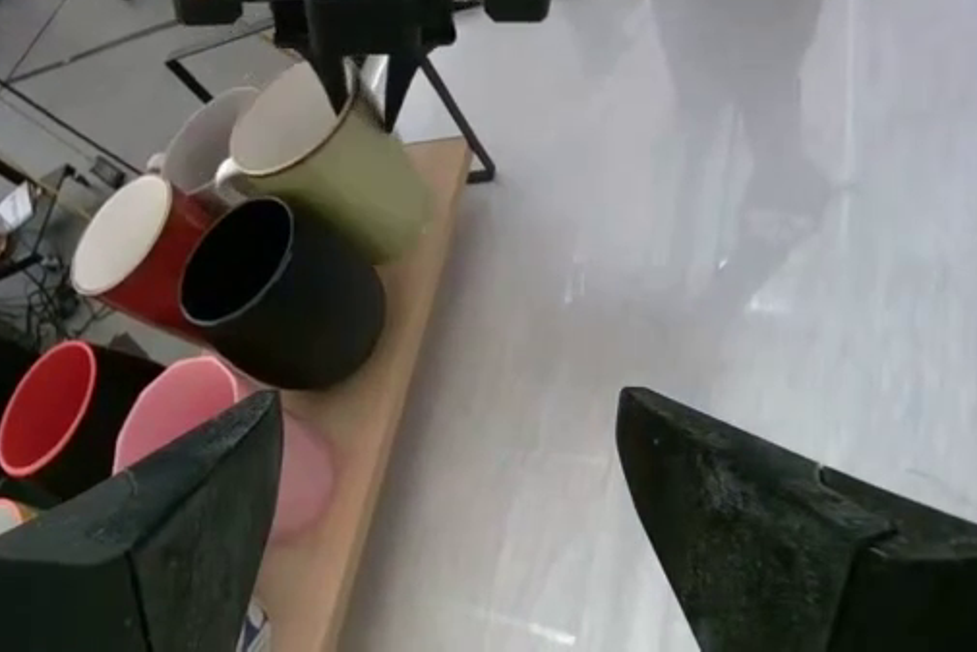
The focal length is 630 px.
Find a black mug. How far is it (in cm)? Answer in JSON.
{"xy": [279, 291], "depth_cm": 33.0}
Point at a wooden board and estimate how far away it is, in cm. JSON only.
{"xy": [306, 583], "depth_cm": 35.2}
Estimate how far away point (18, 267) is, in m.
2.553
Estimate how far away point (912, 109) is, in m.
0.357
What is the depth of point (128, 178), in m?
2.596
